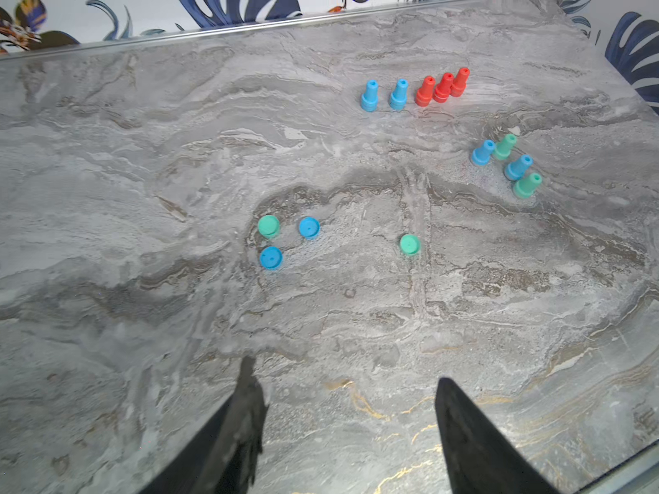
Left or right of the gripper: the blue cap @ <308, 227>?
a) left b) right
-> a)
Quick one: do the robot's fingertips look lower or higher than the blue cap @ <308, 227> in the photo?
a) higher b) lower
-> b)
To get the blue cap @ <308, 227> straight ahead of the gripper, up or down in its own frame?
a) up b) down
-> b)
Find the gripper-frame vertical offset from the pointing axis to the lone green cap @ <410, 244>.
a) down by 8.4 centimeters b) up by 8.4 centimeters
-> a)
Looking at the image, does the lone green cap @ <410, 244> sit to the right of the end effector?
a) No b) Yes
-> b)
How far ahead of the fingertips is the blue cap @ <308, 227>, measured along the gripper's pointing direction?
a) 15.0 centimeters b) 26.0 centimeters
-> b)
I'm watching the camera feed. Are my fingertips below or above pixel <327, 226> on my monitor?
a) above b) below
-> b)
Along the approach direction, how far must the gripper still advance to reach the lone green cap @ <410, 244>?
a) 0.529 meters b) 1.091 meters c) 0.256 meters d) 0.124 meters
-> c)
